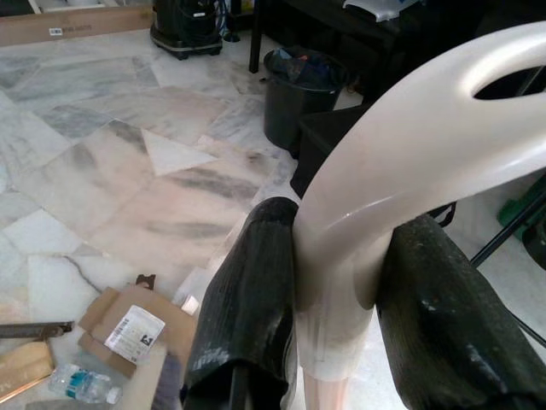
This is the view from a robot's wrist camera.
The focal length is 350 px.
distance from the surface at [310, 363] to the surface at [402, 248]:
6 centimeters.
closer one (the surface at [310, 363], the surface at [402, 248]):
The surface at [402, 248].
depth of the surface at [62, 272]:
83 centimeters.
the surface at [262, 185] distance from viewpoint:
111 centimeters.
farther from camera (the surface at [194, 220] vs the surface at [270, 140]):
The surface at [270, 140].
